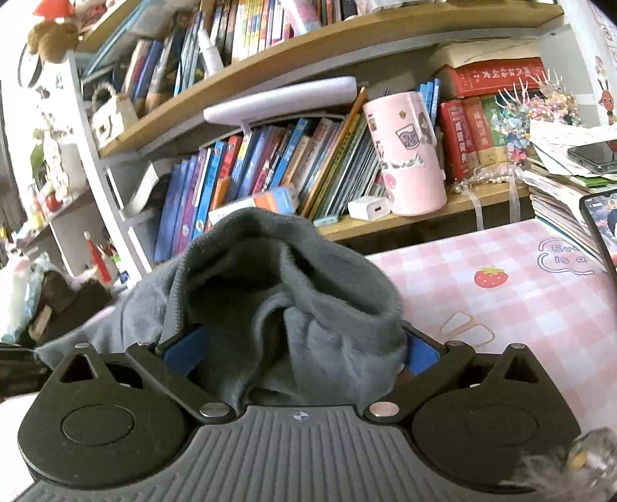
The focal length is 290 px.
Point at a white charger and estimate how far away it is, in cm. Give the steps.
Position in the image: (370, 209)
Edges: (347, 208), (390, 208)
Size in pixels = 390 - 347 = 43 px
Actual size: about 6.4 cm
Depth = focal length * actual size / size in pixels = 290 * 6.4 / 43 = 43.2 cm
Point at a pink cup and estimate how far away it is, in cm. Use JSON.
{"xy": [405, 155], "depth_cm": 33.0}
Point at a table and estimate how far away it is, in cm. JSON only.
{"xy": [501, 301], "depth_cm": 20.8}
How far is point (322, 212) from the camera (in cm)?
47.1
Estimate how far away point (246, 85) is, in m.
0.43
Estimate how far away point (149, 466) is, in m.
0.04
